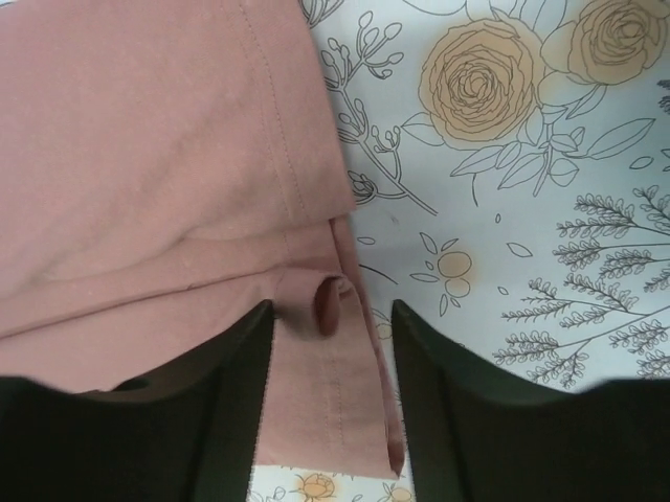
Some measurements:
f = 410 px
How far back from the lens is the spot at pixel 228,417? 8.6 centimetres
Please tell me the depth of the spot at pixel 272,227 as seen from the camera. 16.2 centimetres
What's the camera depth reading for the spot at pixel 127,453? 5.2 centimetres
Along the viewing direction, how far away is the spot at pixel 374,340? 17.5 centimetres
Depth of the spot at pixel 72,189 from the viewer? 17.2 centimetres
